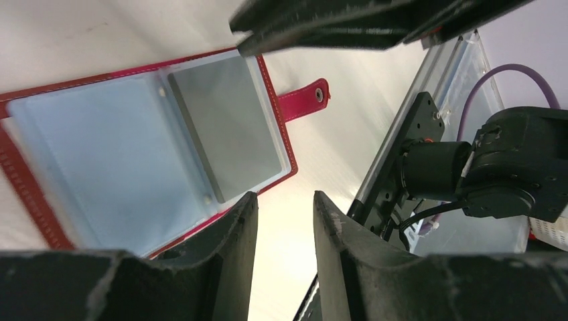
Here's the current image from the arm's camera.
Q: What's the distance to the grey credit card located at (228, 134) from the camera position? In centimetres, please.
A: approximately 18.7 centimetres
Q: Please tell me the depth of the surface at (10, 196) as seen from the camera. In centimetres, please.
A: approximately 13.2 centimetres
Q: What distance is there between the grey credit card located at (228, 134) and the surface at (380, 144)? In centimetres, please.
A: approximately 18.4 centimetres
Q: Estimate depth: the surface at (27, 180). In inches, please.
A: approximately 5.2 inches
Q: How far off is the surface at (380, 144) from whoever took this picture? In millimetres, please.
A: approximately 309 millimetres
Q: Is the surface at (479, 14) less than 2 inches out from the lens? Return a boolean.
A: false
